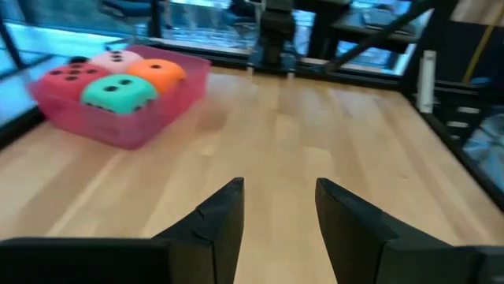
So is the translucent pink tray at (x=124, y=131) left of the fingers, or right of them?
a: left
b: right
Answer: a
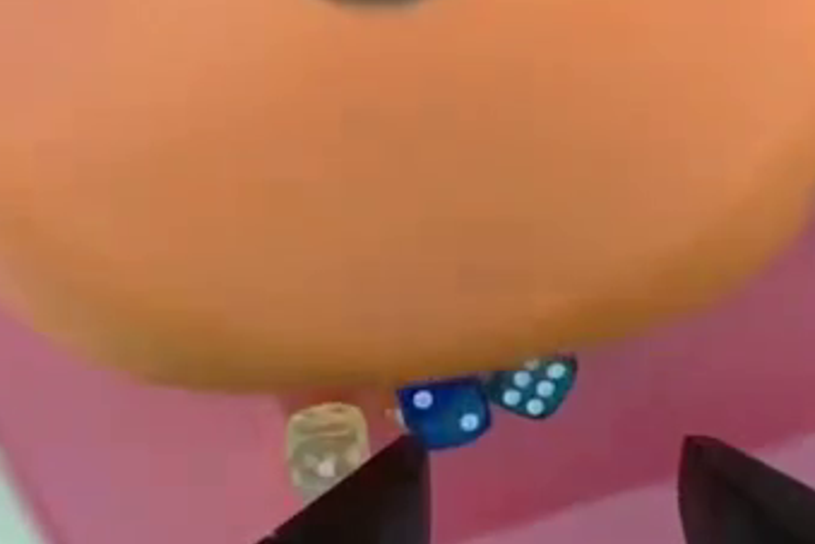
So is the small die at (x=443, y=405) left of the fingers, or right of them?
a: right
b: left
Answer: b
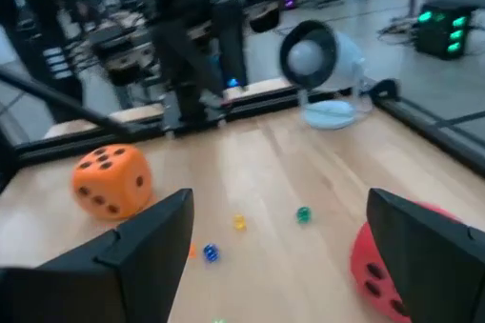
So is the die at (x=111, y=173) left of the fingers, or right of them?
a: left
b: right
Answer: a
